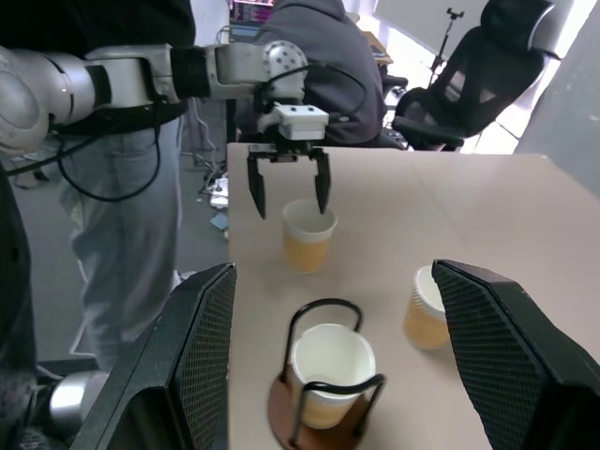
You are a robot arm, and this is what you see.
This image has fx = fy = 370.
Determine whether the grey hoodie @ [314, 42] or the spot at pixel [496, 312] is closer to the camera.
Going with the spot at pixel [496, 312].
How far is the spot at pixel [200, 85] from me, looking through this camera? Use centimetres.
About 42.5cm.
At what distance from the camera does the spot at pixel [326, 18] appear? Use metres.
The camera is 1.007m from the spot at pixel [326, 18].
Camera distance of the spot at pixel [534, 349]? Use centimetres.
The camera is 6.4cm from the spot at pixel [534, 349].
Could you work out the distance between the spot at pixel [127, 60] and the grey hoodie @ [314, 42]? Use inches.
That's roughly 28.5in.
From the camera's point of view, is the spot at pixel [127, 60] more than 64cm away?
no
